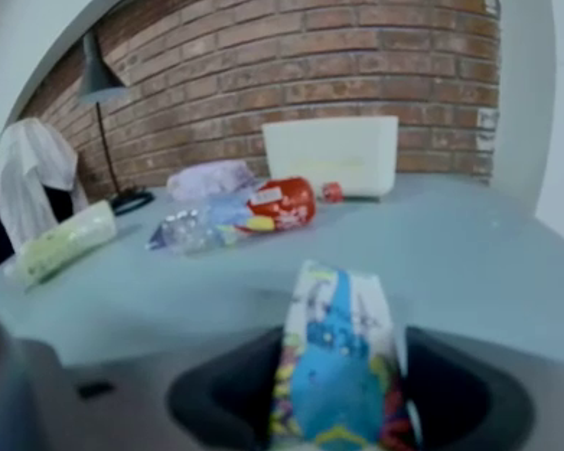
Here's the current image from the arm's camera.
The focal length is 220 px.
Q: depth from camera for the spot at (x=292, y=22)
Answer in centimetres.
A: About 40 cm.
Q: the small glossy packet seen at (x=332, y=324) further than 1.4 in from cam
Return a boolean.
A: True
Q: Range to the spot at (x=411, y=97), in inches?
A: About 15 in.
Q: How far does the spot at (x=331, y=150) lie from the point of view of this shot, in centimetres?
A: About 30 cm.
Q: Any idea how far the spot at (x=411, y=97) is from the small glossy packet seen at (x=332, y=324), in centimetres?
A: About 52 cm.
